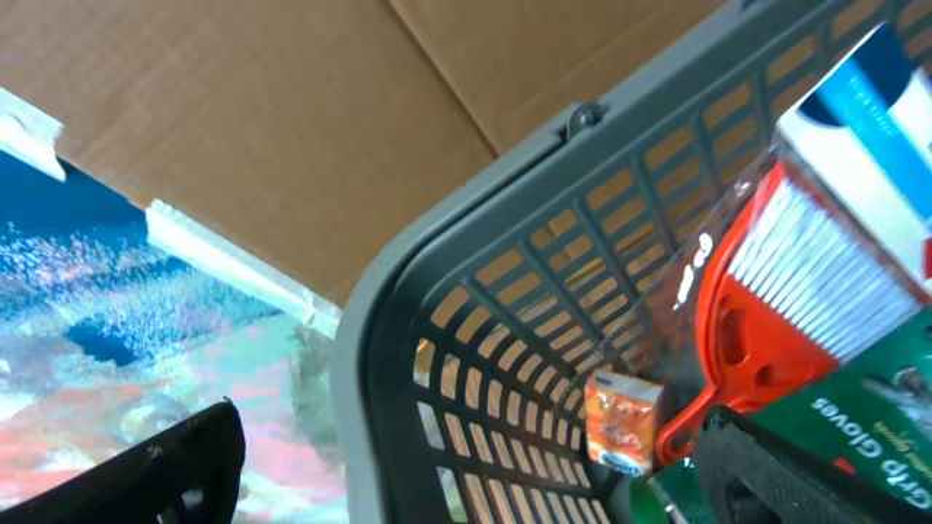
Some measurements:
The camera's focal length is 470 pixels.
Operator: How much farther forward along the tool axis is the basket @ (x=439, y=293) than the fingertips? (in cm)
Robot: 15.1 centimetres.
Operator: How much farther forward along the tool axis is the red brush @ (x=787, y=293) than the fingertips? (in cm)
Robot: 19.4 centimetres.
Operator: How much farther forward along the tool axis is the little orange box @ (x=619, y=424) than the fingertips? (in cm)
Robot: 18.5 centimetres.
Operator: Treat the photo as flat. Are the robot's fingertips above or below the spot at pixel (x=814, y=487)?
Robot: Above.
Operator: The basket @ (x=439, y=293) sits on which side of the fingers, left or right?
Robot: Left.
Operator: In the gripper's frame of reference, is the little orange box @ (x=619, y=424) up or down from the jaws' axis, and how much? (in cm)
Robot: Down by 18.6 centimetres.
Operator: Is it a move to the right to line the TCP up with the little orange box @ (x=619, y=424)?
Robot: Yep.
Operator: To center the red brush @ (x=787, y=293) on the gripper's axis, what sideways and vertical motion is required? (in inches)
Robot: Right by 8.1 inches, then down by 3.2 inches.
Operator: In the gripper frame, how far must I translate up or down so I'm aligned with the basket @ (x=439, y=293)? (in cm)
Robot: Down by 5.6 centimetres.
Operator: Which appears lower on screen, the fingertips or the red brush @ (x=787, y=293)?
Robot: The fingertips.
